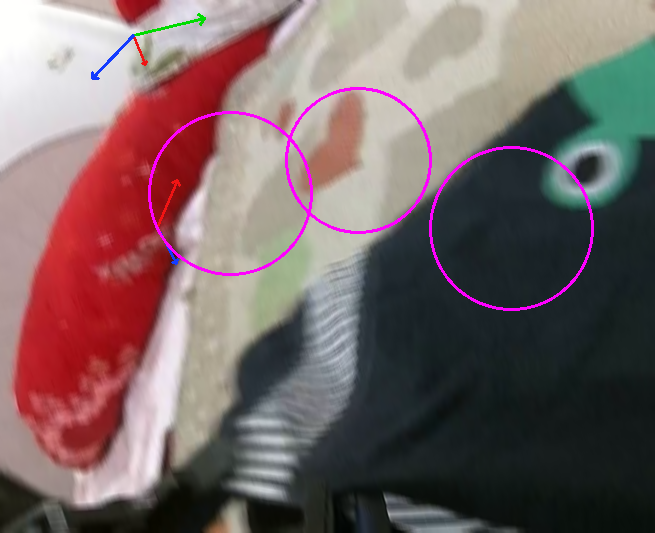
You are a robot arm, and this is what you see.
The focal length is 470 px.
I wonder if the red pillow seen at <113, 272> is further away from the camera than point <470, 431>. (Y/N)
Y.
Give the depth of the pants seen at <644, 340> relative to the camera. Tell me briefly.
Maybe 9.2 centimeters.
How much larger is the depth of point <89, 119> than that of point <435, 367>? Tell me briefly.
Point <89, 119> is farther by 164.0 centimeters.
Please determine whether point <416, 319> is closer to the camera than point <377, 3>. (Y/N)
Y.
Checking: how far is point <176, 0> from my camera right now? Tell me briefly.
It's roughly 60.3 centimeters from the lens.
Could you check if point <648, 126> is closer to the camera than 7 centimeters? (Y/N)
N.
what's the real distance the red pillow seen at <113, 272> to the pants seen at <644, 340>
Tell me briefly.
Close to 74.9 centimeters.
